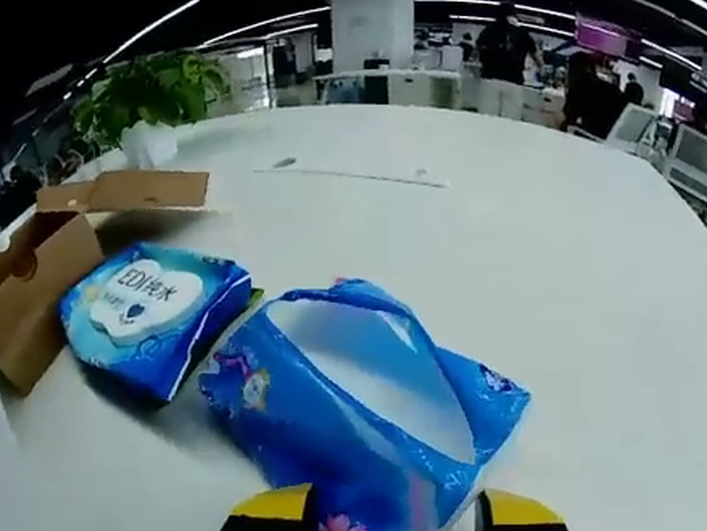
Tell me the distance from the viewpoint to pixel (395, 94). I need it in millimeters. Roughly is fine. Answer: 2904 mm
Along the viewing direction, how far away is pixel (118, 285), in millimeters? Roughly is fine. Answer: 220 mm
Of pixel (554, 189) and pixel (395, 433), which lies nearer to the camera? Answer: pixel (395, 433)
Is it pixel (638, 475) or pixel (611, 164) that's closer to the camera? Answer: pixel (638, 475)
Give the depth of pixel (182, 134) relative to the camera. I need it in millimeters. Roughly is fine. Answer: 1072 mm
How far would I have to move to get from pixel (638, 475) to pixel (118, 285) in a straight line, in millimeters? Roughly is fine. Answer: 360 mm
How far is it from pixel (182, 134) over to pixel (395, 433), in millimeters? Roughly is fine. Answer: 1287 mm
